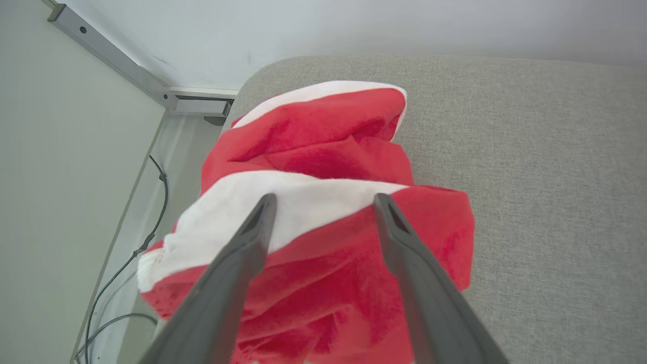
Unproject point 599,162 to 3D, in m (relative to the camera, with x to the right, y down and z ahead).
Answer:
(0.191, -0.009, 0.161)

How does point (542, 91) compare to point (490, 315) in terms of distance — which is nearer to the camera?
point (490, 315)

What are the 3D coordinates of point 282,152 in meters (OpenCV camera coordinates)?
(-0.022, -0.013, 0.139)

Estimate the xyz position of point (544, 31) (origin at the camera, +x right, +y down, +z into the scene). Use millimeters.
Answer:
(290, -189, 308)

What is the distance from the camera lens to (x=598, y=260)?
0.143 metres

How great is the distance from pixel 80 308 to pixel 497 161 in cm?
74.1

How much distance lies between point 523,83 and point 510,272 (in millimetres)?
152

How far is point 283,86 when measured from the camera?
264mm

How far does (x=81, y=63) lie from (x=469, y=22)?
642mm

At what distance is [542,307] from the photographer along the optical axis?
5.66 inches

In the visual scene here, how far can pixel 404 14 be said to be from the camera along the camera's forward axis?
1.113 feet

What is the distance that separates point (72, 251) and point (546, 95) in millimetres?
738

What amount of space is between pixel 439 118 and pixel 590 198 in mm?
112

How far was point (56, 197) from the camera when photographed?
0.423 metres

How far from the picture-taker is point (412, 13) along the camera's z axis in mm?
335

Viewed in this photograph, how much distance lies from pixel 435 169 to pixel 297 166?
0.111 m

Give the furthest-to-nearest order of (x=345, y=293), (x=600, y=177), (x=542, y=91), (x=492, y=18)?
1. (x=492, y=18)
2. (x=542, y=91)
3. (x=600, y=177)
4. (x=345, y=293)

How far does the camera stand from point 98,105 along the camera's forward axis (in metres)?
0.466

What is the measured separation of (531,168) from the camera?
0.559ft

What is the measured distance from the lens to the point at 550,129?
0.178 m

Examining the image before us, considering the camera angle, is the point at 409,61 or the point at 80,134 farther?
the point at 80,134

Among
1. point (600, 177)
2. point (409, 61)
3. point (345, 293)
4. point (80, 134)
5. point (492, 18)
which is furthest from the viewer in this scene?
point (80, 134)

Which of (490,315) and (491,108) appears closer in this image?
(490,315)
